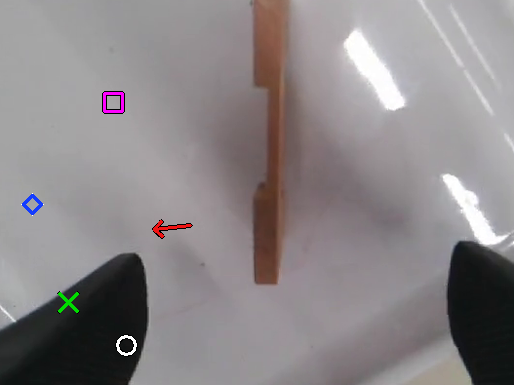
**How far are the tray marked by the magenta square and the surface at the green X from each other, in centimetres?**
6.6 cm.

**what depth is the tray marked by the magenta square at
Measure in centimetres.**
14.0 cm.

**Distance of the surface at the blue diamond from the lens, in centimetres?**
15.4 cm.

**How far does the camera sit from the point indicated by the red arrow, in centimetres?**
15.4 cm.

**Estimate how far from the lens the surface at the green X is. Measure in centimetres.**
9.3 cm.

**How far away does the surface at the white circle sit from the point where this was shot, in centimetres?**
11.0 cm.

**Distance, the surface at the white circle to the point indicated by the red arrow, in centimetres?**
4.9 cm.

